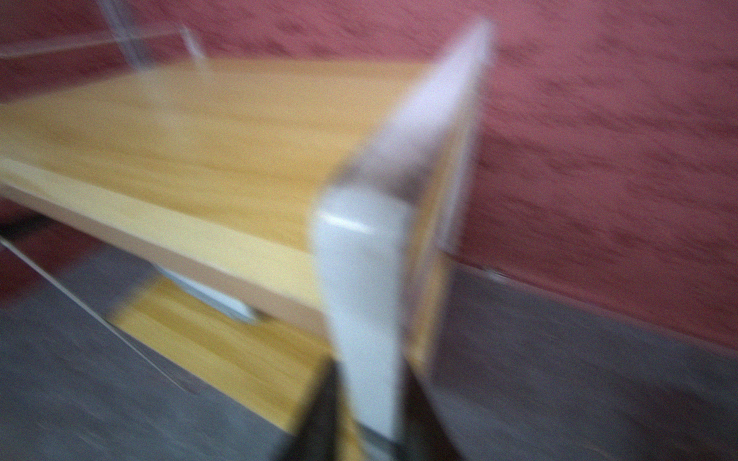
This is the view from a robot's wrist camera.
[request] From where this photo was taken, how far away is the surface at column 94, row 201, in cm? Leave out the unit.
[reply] 8.2
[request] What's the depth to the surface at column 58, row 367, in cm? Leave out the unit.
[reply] 38.2
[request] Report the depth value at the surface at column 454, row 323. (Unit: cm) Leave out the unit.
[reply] 40.3
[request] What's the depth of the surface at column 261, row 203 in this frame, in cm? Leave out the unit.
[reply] 7.5
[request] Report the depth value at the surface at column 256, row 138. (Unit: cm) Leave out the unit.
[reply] 10.7
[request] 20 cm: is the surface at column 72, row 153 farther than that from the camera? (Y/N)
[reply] N.
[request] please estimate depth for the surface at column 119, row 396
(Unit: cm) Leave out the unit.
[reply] 34.9
